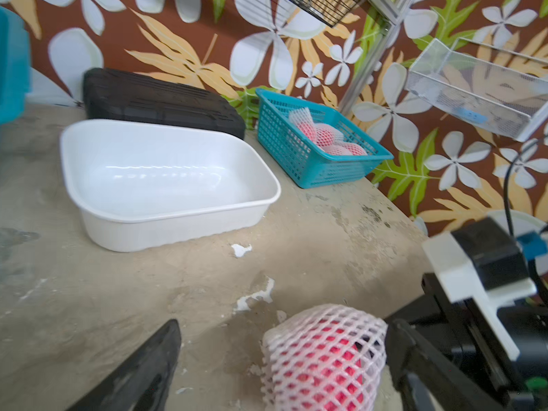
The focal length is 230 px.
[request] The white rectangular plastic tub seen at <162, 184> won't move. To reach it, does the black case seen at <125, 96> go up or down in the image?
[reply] down
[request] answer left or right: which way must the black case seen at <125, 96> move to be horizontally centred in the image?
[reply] right
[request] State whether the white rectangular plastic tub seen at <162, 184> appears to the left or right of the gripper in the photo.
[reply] left
